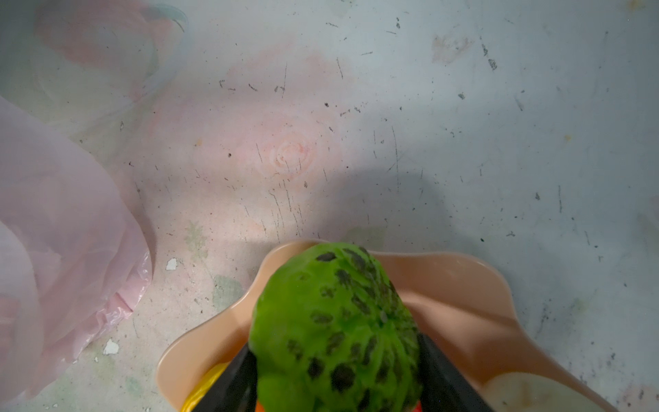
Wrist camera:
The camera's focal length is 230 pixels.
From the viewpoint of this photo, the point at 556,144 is 172 mm away.
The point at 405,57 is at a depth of 191 mm.
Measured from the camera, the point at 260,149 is 205 mm away.
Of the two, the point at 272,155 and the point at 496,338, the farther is the point at 272,155.
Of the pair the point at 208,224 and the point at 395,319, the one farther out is the point at 208,224.
